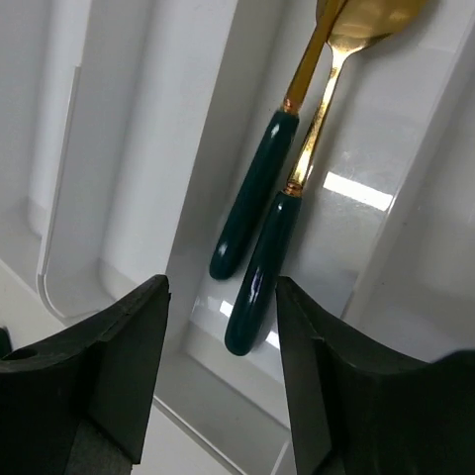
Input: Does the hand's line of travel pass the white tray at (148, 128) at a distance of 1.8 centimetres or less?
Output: No
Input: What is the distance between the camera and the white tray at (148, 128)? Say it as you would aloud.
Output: Twenty-two centimetres
